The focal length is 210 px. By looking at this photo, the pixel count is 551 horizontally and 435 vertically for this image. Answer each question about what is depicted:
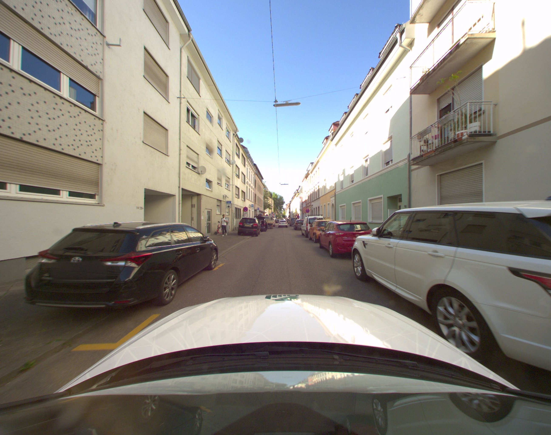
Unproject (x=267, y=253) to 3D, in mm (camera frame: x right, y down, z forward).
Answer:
(-519, 1636, 9163)

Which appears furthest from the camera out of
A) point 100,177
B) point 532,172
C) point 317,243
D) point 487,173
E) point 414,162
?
point 317,243

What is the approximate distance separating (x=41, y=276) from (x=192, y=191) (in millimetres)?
11397

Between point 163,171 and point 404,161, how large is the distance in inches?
472

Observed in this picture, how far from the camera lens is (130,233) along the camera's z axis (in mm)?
3330

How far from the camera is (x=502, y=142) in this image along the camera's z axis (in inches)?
222

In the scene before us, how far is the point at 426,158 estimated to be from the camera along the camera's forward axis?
747cm

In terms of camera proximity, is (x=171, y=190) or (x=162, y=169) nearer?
(x=162, y=169)

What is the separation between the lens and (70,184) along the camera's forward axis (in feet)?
19.4

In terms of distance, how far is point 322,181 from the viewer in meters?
30.4

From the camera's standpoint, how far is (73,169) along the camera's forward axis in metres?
6.02

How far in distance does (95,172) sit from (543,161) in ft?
40.2

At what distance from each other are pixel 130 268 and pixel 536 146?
884 centimetres

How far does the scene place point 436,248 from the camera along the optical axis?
8.59ft

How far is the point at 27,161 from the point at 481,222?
8664 millimetres

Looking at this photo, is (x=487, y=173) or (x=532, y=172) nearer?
(x=532, y=172)

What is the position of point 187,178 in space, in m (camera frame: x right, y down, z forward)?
(-5.84, -2.34, 13.06)

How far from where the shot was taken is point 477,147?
20.5 ft

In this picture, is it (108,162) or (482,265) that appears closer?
(482,265)

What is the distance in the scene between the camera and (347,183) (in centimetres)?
1880

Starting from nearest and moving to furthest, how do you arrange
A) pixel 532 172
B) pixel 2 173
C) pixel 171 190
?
pixel 2 173 < pixel 532 172 < pixel 171 190

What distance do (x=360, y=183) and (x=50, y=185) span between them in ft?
52.8

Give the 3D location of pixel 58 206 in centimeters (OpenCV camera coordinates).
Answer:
(-590, -26, 552)
